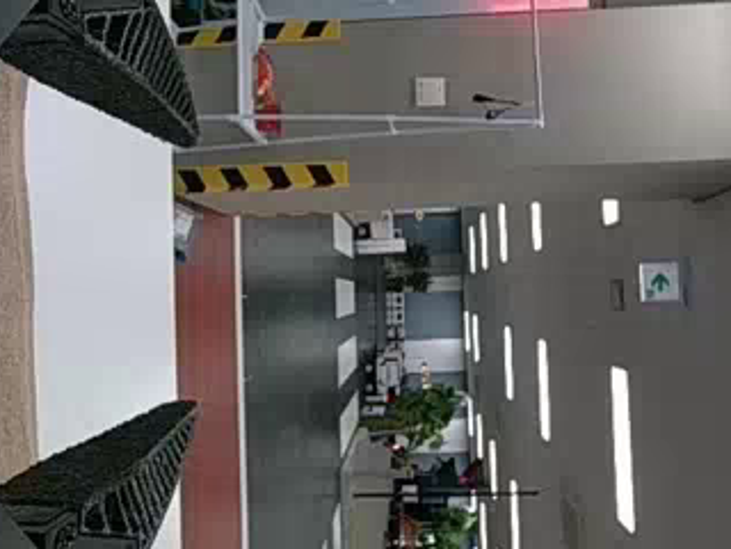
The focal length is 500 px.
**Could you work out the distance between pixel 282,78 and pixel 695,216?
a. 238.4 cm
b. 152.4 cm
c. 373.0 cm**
a

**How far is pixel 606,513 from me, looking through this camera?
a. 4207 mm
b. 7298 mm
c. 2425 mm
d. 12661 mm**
a

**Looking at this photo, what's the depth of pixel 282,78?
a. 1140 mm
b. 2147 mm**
b

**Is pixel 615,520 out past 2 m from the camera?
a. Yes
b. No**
a

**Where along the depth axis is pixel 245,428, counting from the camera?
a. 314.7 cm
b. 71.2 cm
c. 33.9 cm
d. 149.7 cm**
a

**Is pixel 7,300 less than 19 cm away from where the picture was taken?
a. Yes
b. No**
b

